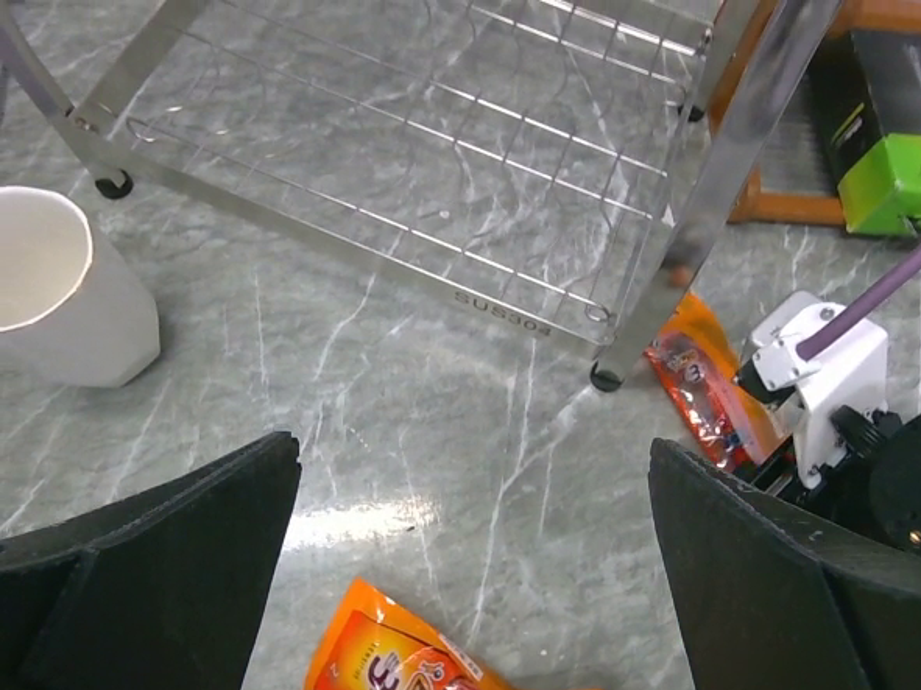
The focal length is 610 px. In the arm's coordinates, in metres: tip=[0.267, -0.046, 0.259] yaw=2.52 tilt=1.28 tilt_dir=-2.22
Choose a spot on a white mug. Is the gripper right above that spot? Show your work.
White mug: pixel (78, 315)
Going straight down, the gripper lands at: (445, 558)
Gap right in the image ≈ -0.193 m
Gap up in the image ≈ 0.101 m
Image right, in the arm's axes = (cos(yaw), sin(yaw)) = (cos(2.52), sin(2.52)) = (-0.813, 0.582)
Image up, in the arm's axes = (-sin(yaw), cos(yaw)) = (-0.582, -0.813)
Move = gap right × image right + gap up × image up = -0.193 × (-0.813, 0.582) + 0.101 × (-0.582, -0.813) = (0.098, -0.194) m
Target = tip + move = (0.267, -0.046) + (0.098, -0.194) = (0.365, -0.240) m
Length of the move = √(0.098² + (-0.194)²) = 0.217 m
Lined up (within 0.02 m)? 0.217 ≥ 0.02, so no
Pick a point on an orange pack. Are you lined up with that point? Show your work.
Orange pack: pixel (382, 662)
Going straight down, the gripper lands at: (445, 558)
Gap right in the image ≈ -0.032 m
Gap up in the image ≈ -0.059 m
Image right, in the arm's axes = (cos(yaw), sin(yaw)) = (cos(2.52), sin(2.52)) = (-0.813, 0.582)
Image up, in the arm's axes = (-sin(yaw), cos(yaw)) = (-0.582, -0.813)
Move = gap right × image right + gap up × image up = -0.032 × (-0.813, 0.582) + (-0.059) × (-0.582, -0.813) = (0.060, 0.029) m
Target = tip + move = (0.267, -0.046) + (0.060, 0.029) = (0.327, -0.017) m
Length of the move = √(0.060² + 0.029²) = 0.067 m
Lined up (within 0.02 m)? 0.067 ≥ 0.02, so no
